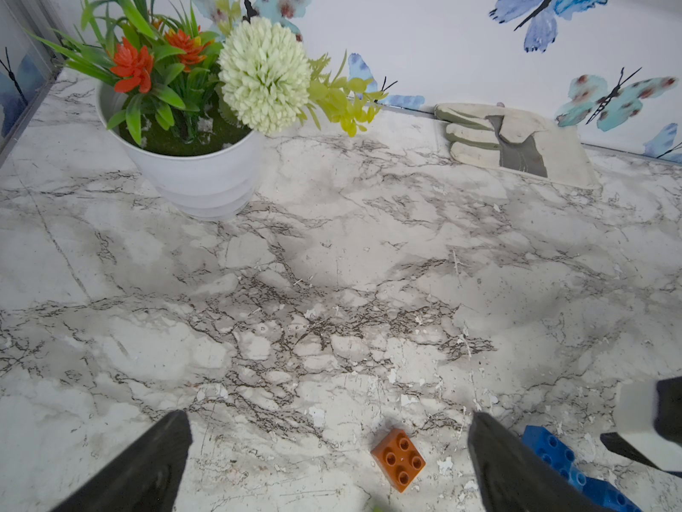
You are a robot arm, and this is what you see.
1. How far back from the lens is the spot at pixel column 40, row 421, in centimeters?
21.3 centimeters.
2. Estimate the true distance between the spot at pixel column 500, row 268 and the spot at pixel column 138, row 426. (Unit: centimeters)
40.6 centimeters.
3. Check the photo: how much farther is the spot at pixel column 644, row 48 than the spot at pixel column 92, row 301, in centimeters?
15.7 centimeters.
